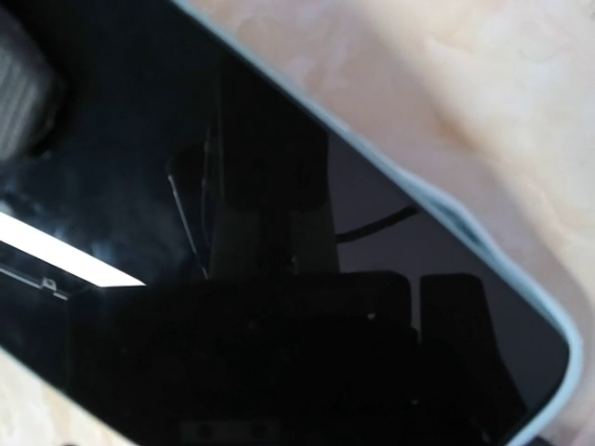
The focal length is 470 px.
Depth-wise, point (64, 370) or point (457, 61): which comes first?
point (64, 370)
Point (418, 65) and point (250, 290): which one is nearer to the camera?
point (250, 290)
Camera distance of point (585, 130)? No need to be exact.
10 cm
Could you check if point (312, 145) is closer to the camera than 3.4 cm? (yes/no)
no
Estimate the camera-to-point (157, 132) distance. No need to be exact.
7 cm
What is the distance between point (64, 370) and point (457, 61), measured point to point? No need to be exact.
11 cm
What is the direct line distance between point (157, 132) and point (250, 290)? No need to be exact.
3 cm
